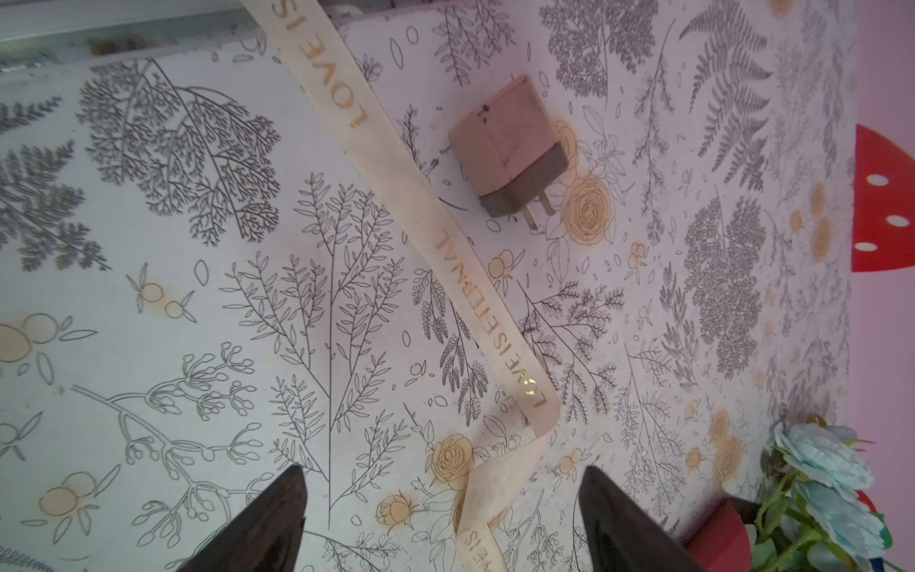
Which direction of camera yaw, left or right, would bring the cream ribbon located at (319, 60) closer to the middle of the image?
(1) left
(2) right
(1) left
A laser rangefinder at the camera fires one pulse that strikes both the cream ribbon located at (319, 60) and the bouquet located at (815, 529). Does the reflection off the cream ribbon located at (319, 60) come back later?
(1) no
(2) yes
(1) no
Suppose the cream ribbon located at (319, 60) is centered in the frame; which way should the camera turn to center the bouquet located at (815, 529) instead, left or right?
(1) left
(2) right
(2) right
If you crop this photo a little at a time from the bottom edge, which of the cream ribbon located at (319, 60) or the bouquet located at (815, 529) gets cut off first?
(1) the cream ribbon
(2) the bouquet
(2) the bouquet
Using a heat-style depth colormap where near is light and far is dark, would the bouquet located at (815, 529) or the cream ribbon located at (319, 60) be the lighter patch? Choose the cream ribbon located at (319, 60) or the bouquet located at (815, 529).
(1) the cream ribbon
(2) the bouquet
(1) the cream ribbon
